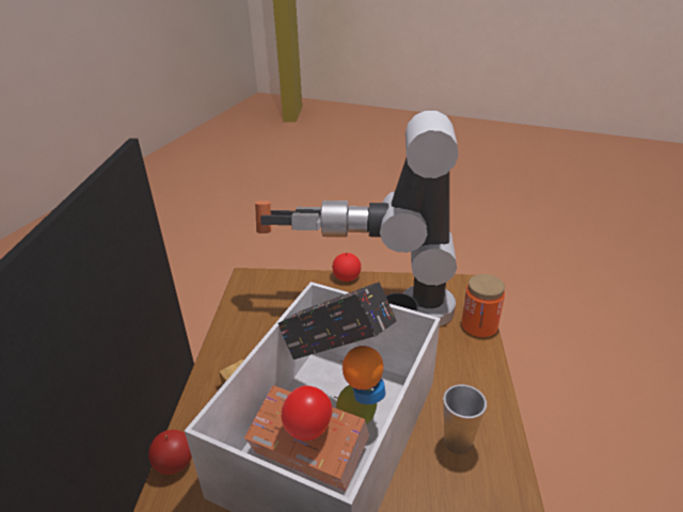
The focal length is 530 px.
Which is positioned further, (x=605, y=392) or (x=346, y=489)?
(x=605, y=392)

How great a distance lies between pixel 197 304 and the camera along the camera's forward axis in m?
2.314

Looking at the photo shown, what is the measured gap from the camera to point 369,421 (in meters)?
0.929

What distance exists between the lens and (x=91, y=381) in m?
1.023

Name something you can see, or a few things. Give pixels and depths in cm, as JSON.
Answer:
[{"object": "cylinder", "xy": [265, 211], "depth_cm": 108.4}, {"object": "box", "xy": [337, 321], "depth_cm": 84.7}]

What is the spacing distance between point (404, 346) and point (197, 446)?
1.379 feet

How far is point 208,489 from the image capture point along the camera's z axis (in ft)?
2.676

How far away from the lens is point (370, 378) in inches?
33.58

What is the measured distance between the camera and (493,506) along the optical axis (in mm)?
823

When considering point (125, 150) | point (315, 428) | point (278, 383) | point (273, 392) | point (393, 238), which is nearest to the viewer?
point (315, 428)

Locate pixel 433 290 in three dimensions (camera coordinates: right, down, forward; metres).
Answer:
(0.199, 0.075, 1.132)

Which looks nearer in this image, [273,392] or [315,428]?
[315,428]

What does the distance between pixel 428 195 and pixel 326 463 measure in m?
0.512

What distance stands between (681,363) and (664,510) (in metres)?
0.668

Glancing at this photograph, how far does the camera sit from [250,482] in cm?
74.2

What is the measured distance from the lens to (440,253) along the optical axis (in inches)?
41.66

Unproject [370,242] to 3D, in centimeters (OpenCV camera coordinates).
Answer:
(15.0, -6.8, 269.8)

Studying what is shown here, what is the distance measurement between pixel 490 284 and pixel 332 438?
475 millimetres
